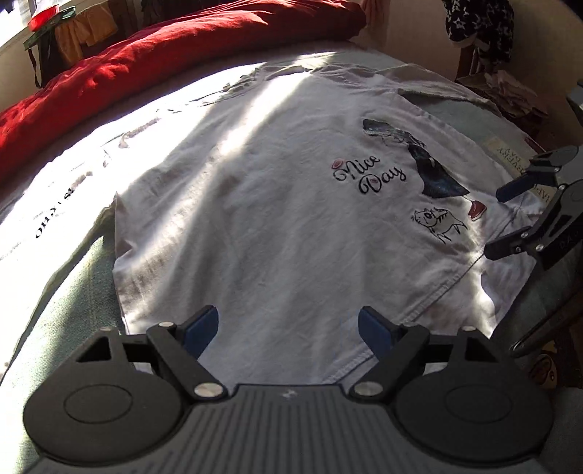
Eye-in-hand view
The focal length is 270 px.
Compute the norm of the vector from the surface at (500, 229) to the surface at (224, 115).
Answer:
I get 37.3 centimeters.
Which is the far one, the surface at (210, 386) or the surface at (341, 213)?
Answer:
Probably the surface at (341, 213).
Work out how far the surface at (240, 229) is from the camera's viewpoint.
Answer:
The depth is 22.1 centimeters.
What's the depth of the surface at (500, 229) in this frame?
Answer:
It's roughly 22.0 centimeters from the lens.
